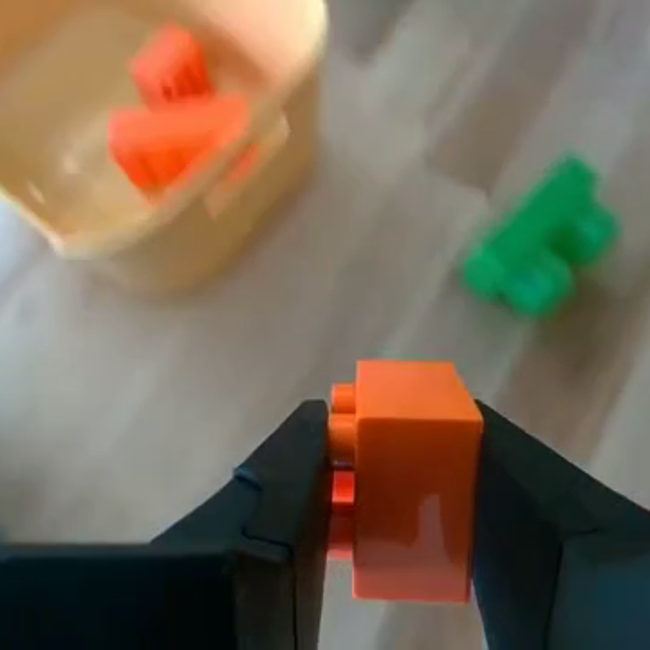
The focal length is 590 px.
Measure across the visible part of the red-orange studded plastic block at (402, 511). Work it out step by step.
Physical span: about 4.1 cm
Opposite edges: (400, 600), (407, 361)
Span in the image = sqrt((407 - 400)^2 + (600 - 361)^2) = 239 px
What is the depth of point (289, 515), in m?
0.07
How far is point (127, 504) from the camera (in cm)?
24.3
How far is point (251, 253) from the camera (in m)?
0.28
